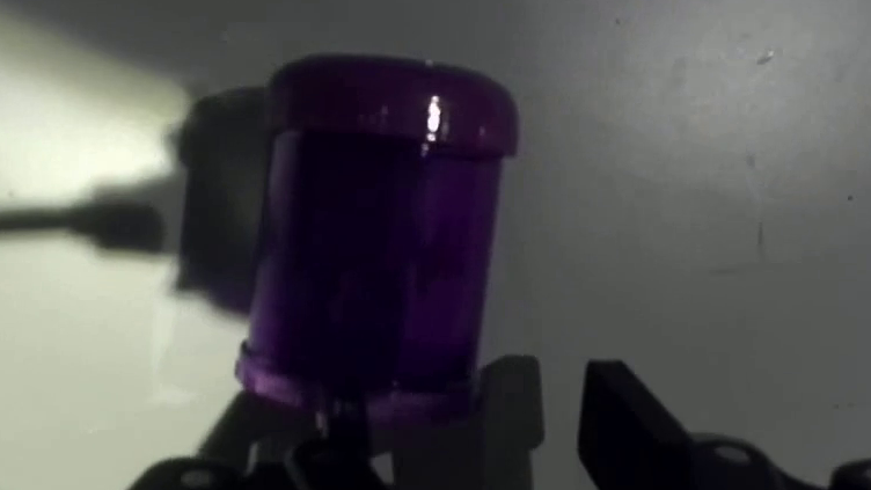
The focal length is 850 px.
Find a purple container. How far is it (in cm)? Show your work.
Position in the image: (394, 126)
Edge pixels: (360, 400), (398, 61)
Size in the image = √((398 − 360)² + (400 − 61)²) = 341 px
Physical size ≈ 5.5 cm
Depth = focal length × physical size / size in the image = 850 × 5.5 / 341 = 13.7 cm
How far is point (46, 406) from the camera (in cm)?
18.5
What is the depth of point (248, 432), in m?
0.188
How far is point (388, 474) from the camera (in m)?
0.191
